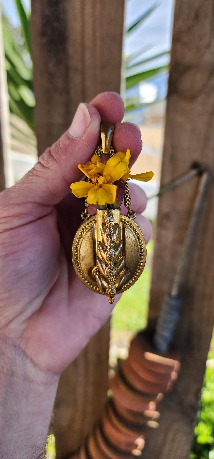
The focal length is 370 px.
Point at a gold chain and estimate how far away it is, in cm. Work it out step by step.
Position in the image: (128, 203)
Edge pixels: (125, 182), (132, 219)
Size in the image = √((132 - 125)² + (219 - 182)²) = 38 px
True size ≈ 1.8 cm
Depth = focal length · true size / size in the image = 370 · 1.8 / 38 = 17.5 cm
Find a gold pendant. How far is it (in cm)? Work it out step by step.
Position in the image: (109, 242)
Edge pixels: (107, 125), (110, 302)
Size in the image = √((110 - 107)² + (302 - 125)²) = 177 px
True size ≈ 8.5 cm
Depth = focal length · true size / size in the image = 370 · 8.5 / 177 = 17.8 cm
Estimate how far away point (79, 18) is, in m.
0.216
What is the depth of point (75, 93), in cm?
23.6
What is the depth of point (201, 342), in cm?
26.4
